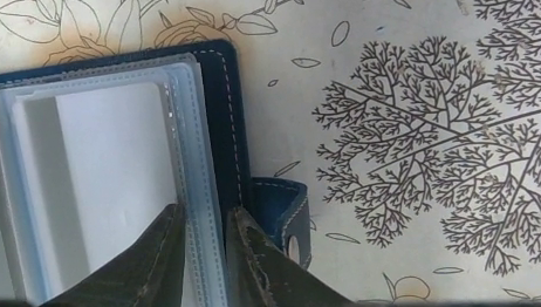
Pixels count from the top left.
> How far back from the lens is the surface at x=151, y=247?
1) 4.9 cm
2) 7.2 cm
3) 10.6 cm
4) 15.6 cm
3)
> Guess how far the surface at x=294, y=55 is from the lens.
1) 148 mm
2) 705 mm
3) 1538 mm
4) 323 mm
1)
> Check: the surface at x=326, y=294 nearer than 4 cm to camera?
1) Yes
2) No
2)
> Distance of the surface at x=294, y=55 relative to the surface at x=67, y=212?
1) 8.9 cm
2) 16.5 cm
1)
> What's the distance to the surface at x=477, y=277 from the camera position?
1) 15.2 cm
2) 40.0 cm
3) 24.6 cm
1)
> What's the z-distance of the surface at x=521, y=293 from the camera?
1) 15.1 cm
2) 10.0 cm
1)
